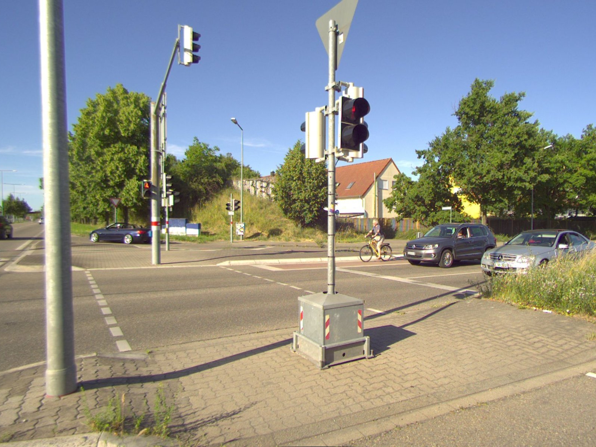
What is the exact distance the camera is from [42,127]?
2.83 metres

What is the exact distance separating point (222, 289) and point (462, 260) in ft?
36.3

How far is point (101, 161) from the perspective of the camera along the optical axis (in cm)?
3103

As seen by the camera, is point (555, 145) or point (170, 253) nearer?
point (170, 253)

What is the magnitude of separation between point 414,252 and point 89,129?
28.6 metres

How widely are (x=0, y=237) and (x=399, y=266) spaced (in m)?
26.3

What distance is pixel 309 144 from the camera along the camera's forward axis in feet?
14.4

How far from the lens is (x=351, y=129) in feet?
12.6

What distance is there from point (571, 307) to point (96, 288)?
9304mm

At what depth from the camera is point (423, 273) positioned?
11071mm

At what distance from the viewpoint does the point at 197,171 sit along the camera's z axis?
3643 cm

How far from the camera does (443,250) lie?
13442 mm

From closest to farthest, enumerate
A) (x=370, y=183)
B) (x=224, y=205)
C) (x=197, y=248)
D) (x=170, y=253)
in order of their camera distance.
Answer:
(x=170, y=253) < (x=197, y=248) < (x=224, y=205) < (x=370, y=183)

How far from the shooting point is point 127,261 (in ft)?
43.9

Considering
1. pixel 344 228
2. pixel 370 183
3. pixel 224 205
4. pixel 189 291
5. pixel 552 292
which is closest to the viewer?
pixel 552 292

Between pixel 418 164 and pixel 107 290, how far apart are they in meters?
28.5

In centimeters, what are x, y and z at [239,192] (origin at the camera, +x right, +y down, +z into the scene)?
(-554, -288, 3542)

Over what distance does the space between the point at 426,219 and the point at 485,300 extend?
28408 millimetres

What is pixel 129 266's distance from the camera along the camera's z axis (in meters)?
12.2

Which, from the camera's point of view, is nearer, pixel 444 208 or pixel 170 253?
pixel 170 253

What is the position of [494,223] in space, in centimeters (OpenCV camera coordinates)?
(1967, 1, 3570)

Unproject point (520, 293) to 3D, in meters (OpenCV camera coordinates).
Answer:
(3.94, 1.19, 6.26)
